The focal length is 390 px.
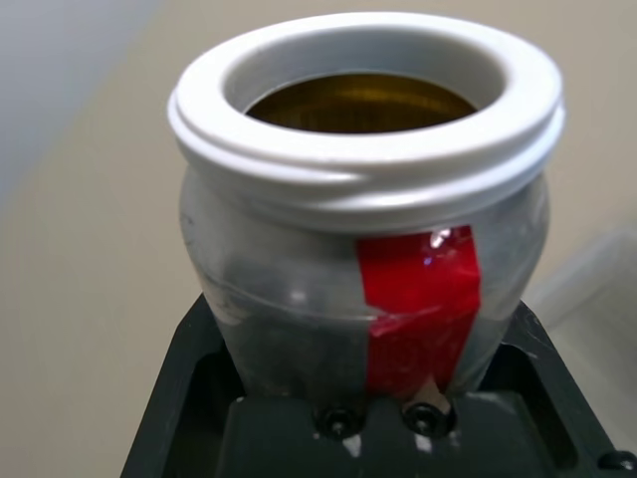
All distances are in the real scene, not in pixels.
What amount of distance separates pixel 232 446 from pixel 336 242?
0.112 ft

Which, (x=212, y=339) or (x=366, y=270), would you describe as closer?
(x=366, y=270)

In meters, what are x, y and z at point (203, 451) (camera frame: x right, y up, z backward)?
(-0.023, -0.041, -0.077)

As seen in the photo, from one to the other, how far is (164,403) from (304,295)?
1.43 inches

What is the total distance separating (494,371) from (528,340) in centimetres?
1.0

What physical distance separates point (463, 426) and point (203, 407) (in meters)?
0.051

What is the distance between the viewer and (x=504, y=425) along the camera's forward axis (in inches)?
2.32

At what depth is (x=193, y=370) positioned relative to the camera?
79 mm

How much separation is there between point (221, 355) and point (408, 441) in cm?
4.4

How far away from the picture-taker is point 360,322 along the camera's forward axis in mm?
61

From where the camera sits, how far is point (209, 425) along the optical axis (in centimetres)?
8.1

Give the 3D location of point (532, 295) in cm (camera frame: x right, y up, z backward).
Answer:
(12.4, -3.1, -22.7)

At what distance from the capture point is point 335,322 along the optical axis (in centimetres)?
6.2

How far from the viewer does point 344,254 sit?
0.203ft

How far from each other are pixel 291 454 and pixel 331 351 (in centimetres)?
1.7

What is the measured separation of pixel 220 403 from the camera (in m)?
0.086

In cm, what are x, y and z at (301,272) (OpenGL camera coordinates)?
(-0.3, -0.5, -6.3)

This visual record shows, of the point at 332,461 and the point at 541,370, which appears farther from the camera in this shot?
the point at 541,370

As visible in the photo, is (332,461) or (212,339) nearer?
(332,461)

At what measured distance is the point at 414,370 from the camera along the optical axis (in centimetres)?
6.7

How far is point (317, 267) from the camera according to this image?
6.2 cm
